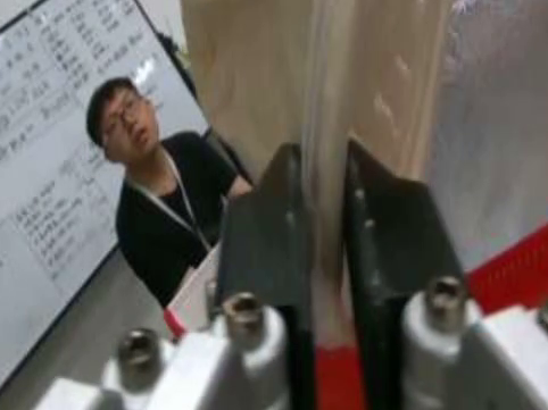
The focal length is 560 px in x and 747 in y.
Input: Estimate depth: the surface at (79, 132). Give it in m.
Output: 2.49 metres
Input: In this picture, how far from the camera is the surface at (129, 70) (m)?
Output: 2.69 metres
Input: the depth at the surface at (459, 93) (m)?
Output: 0.39 metres
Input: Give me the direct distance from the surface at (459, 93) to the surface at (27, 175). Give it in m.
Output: 2.26 metres
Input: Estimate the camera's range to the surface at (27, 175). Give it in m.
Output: 2.32 metres
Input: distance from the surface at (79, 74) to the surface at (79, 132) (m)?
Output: 0.21 metres
